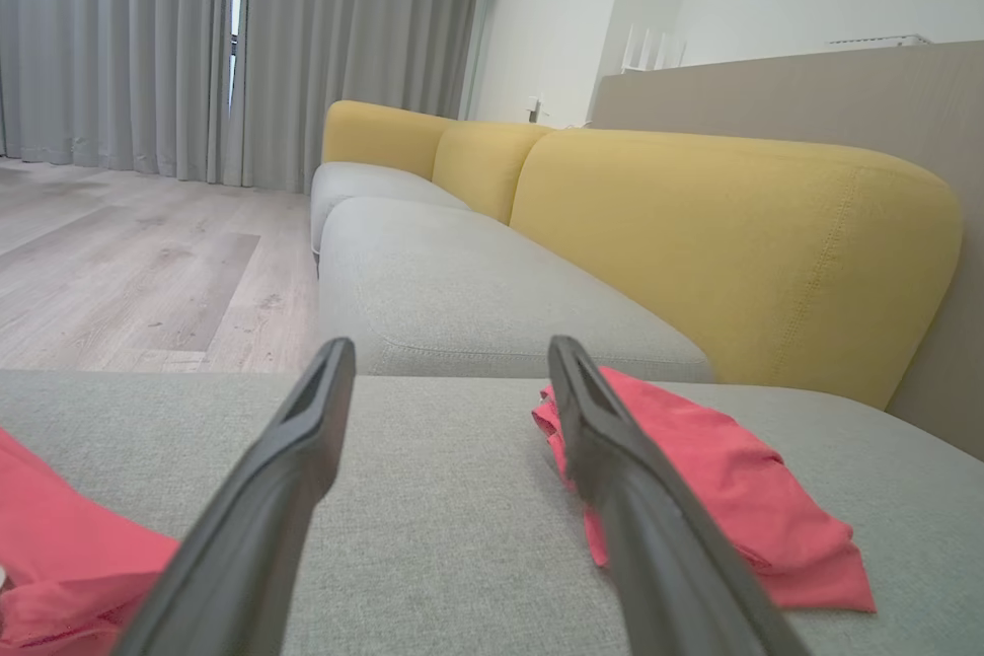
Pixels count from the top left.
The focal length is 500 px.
Operator: Confirm or deny: the yellow backrest at (778, 241) is wider than 7.3 inches.
Robot: yes
Operator: When you look at this picture and think about how far things are from the camera, which would you say is nearer, the red cloth at (792, 540) or the yellow backrest at (778, 241)?
Robot: the red cloth
Operator: Guess the length of the yellow backrest at (778, 241). (in inches)
Robot: 43.4 inches
